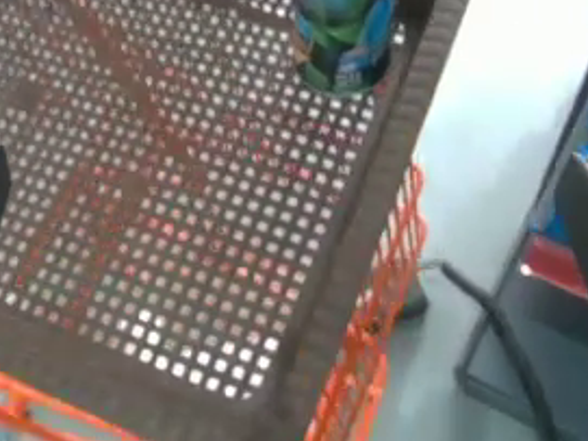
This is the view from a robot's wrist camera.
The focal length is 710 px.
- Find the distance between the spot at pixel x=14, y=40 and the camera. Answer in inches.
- approx. 20.1 in
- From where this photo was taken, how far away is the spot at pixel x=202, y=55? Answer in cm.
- approx. 49.1 cm
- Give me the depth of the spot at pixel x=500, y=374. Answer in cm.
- approx. 102.1 cm
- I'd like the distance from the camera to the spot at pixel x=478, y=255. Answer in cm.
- approx. 114.3 cm
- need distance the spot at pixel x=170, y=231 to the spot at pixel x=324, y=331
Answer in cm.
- approx. 14.5 cm
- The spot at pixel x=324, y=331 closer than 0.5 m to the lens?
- yep
